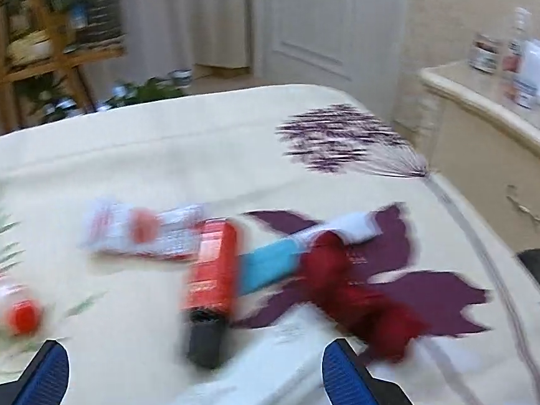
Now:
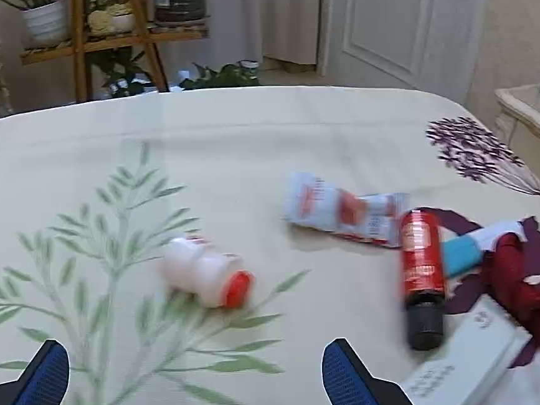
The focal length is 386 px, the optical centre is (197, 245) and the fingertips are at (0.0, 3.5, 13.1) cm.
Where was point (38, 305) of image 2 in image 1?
out of view
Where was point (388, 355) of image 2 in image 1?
[165, 376]
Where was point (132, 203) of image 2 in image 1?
out of view
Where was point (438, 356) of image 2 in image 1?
[218, 377]
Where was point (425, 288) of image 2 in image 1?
[198, 306]
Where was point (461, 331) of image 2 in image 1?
[255, 347]
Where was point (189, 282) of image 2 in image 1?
out of view
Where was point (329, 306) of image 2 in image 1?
[119, 327]
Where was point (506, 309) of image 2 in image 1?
[332, 317]
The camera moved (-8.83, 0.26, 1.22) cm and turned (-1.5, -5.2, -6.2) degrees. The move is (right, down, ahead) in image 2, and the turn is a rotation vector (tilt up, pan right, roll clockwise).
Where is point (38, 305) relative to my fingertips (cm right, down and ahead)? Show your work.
Same point in image 1: out of view, so can't triangulate
Depth by eye: about 17.9 cm
Right of the camera: about -7.9 cm
Down from the camera: about 3.0 cm
Offset = (right, down, depth) - fingertips = (-7.9, 3.0, 17.9) - (0.0, 3.5, 13.1) = (-7.9, -0.5, 4.8) cm
Between the fingers? no
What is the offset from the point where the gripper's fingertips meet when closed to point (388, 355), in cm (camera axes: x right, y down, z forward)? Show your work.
Same point in image 1: (165, 376)
Lens distortion: too large to triangulate
Depth by eye: about 14.9 cm
Right of the camera: about 8.4 cm
Down from the camera: about 4.8 cm
Offset = (right, down, depth) - fingertips = (8.4, 4.8, 14.9) - (0.0, 3.5, 13.1) = (8.4, 1.3, 1.8) cm
Between the fingers? no
